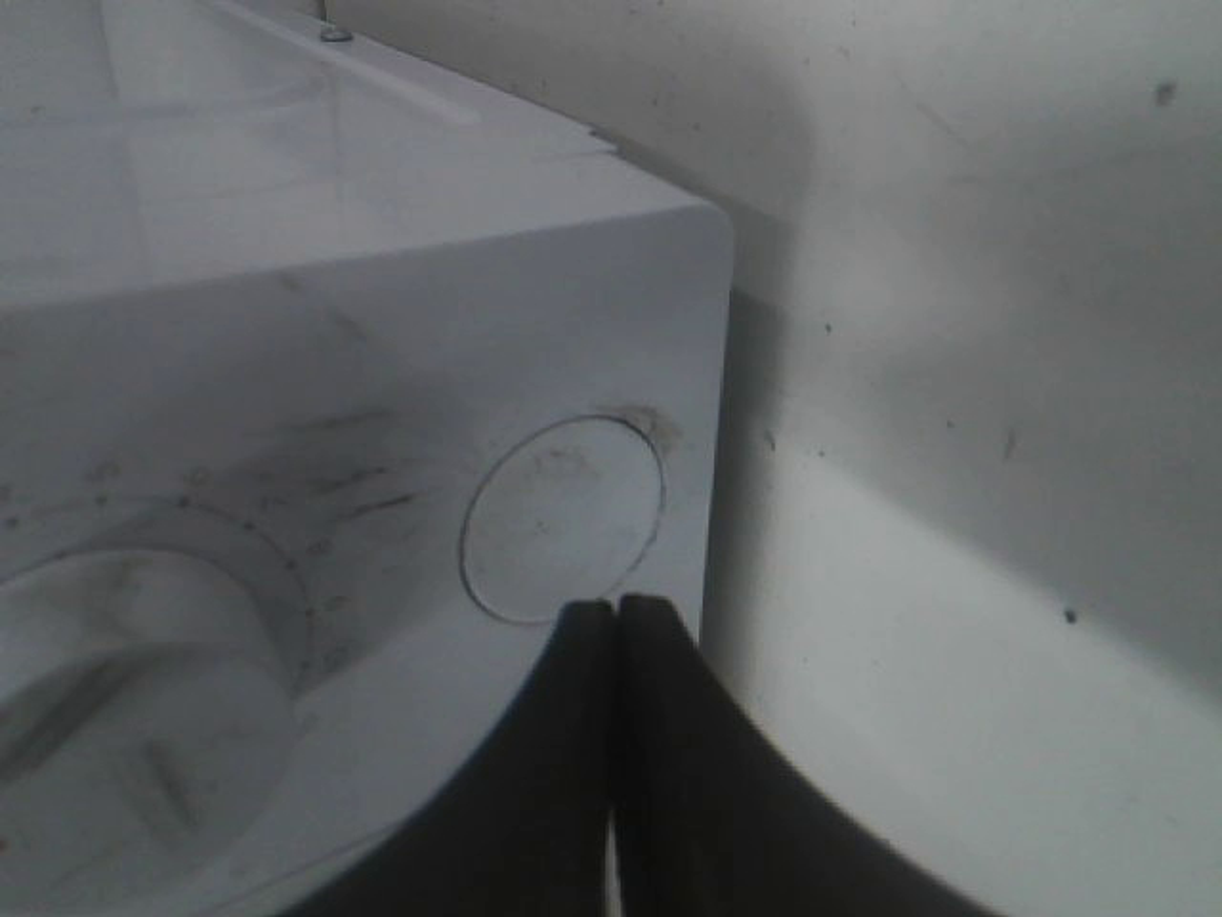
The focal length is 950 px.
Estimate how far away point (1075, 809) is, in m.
0.134
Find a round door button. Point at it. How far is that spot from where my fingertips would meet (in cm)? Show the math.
Where the fingertips would meet: at (612, 670), depth: about 12.0 cm
Round door button: at (564, 520), depth: about 14.5 cm
Ahead = object depth - fingertip depth = 14.5 - 12.0 = 2.5 cm
Right of the fingertips: about -0.7 cm
Down from the fingertips: about -1.6 cm
Straight-line distance = sqrt(ahead^2 + right^2 + down^2) = sqrt(2.5^2 + (-0.7)^2 + (-1.6)^2) = 3.0 cm
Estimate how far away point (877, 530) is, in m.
0.156
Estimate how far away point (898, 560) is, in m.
0.153
